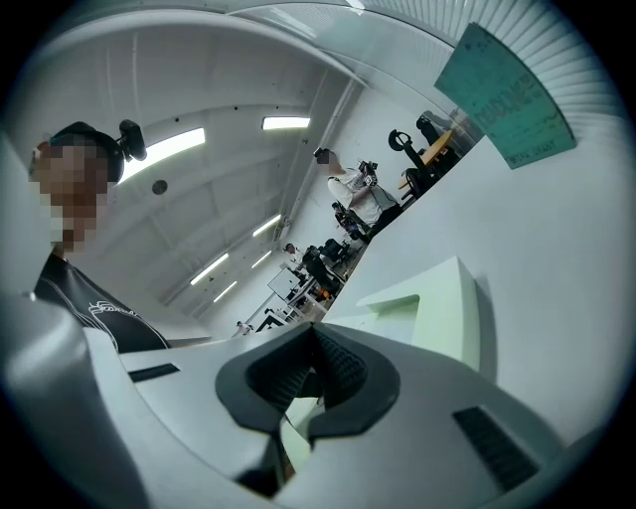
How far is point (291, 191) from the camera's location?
518.1 centimetres

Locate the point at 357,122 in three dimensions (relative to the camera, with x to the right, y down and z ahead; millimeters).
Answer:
(1069, -3425, 3182)

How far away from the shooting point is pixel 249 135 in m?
2.772

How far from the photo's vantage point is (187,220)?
2954mm

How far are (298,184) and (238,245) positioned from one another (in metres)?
3.063

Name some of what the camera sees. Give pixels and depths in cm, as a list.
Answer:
- folder (437,308): 14.2 cm

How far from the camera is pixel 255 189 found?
14.521ft

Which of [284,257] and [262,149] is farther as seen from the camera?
[284,257]

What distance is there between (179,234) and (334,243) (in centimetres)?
478.1

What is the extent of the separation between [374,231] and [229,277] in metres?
6.297

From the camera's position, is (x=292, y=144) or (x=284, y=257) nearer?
(x=292, y=144)

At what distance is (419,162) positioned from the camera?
3.192 ft

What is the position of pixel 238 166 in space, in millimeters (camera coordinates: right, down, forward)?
(-1957, -2128, 3191)

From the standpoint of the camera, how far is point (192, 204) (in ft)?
9.194

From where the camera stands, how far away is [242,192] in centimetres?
403.5

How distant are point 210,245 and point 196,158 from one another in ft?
9.314

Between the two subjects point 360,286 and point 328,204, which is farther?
point 328,204

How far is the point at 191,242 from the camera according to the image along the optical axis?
3.450 m
